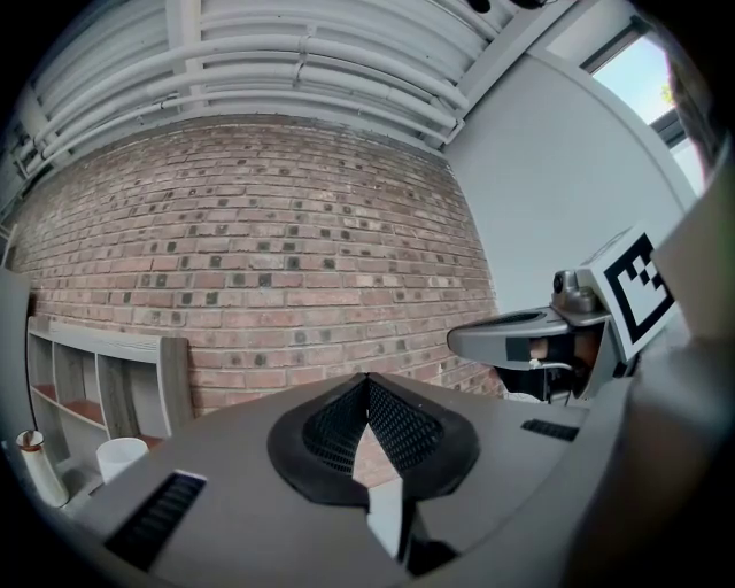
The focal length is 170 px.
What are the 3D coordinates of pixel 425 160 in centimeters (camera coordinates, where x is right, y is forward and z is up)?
(41.2, 100.1, 92.4)

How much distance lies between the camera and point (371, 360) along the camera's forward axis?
0.539 m

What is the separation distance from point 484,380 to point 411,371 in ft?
1.497

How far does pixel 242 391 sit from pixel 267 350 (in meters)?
0.136

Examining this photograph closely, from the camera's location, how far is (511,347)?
86 mm

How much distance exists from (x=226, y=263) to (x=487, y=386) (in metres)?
1.202

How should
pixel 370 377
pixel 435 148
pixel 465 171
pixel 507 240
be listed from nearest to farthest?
pixel 370 377
pixel 507 240
pixel 465 171
pixel 435 148

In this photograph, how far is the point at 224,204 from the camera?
0.479m

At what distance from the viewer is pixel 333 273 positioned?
1.858ft

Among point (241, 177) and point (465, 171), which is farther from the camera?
point (465, 171)

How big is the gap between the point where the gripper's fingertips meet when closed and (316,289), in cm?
45.7

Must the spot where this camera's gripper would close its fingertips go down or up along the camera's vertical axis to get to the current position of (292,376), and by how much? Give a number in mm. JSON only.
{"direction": "down", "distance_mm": 184}

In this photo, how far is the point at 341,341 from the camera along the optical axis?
51.9 centimetres

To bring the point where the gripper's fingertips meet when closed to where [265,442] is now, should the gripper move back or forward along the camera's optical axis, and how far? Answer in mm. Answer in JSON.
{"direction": "back", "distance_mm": 60}

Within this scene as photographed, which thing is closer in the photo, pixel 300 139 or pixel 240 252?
pixel 240 252

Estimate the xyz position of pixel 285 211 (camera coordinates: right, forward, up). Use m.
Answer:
(-0.289, 0.556, 0.290)

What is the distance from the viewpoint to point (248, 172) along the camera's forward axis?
1.763 feet

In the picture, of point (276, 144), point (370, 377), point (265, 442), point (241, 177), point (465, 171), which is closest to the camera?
point (265, 442)

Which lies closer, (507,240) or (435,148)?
(507,240)

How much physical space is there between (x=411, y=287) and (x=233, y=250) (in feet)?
2.101

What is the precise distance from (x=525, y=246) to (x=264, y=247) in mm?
1197

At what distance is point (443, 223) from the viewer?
33.91 inches

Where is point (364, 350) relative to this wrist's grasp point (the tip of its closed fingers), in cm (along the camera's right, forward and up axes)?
(-1.3, 42.8, -13.2)

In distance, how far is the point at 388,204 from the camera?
74.1cm

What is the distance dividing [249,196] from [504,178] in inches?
52.11

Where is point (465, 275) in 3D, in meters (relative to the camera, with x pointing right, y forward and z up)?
(0.511, 0.818, 0.091)

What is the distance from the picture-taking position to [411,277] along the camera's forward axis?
2.230 ft
